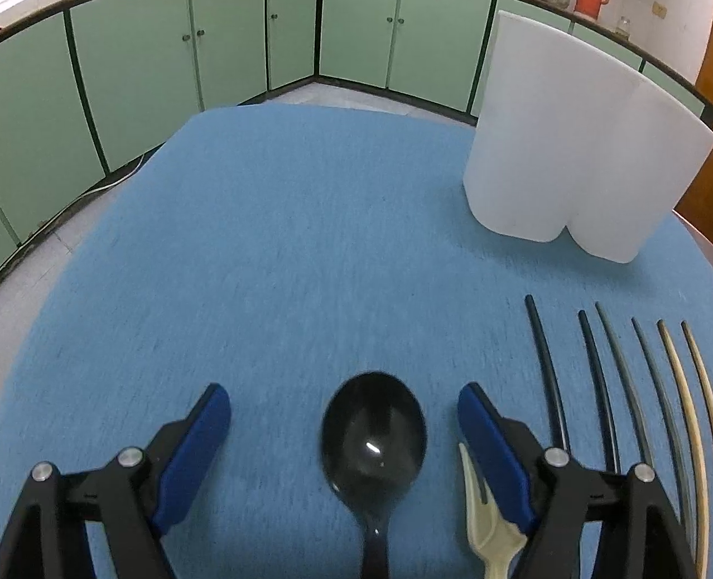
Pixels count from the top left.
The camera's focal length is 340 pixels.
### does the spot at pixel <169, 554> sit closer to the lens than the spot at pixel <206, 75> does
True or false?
True

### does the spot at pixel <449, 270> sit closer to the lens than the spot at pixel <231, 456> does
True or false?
False

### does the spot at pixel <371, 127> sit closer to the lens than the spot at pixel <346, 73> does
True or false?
True

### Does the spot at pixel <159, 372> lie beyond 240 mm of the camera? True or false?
False

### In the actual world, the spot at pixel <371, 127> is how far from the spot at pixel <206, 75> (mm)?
1326 mm

